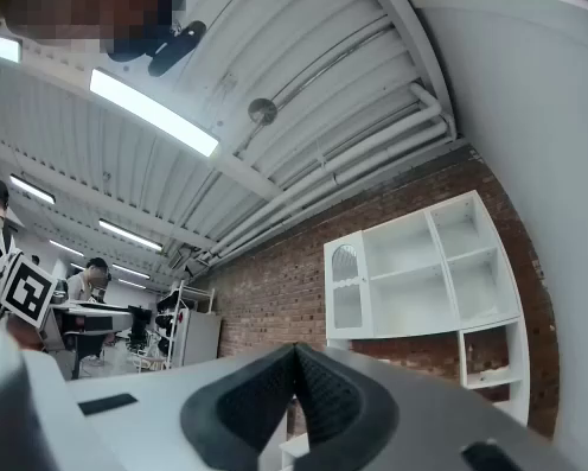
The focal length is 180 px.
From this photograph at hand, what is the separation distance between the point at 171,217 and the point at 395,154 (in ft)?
11.12

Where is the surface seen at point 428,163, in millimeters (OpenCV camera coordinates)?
(1155, -653, 1303)

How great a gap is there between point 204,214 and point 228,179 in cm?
94.3

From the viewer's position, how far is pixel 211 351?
2.24 m

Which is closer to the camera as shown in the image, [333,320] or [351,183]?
[333,320]

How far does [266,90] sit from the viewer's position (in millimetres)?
1297

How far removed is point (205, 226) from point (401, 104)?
3.24 m

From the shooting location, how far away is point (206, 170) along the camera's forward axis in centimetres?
203.0

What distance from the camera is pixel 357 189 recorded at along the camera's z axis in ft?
5.64

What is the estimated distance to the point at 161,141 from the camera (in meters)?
1.65

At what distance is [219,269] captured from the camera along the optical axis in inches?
138.07

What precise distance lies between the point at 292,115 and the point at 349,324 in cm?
173.2

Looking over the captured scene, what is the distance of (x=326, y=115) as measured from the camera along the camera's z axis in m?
1.48

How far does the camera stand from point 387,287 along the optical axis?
3.526 ft

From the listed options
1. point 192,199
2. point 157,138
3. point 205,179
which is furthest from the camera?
point 192,199

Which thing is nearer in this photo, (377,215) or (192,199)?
(377,215)

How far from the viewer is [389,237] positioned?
114.8cm

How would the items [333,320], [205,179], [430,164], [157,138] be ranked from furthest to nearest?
[205,179] → [157,138] → [430,164] → [333,320]

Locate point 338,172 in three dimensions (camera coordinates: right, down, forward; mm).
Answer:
(404, -581, 1594)

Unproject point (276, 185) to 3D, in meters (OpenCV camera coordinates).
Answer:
(-0.214, -0.626, 2.221)

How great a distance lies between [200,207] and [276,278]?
165.8cm

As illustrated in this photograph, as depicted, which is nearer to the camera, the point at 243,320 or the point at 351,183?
the point at 351,183

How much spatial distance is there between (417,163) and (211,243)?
3576mm
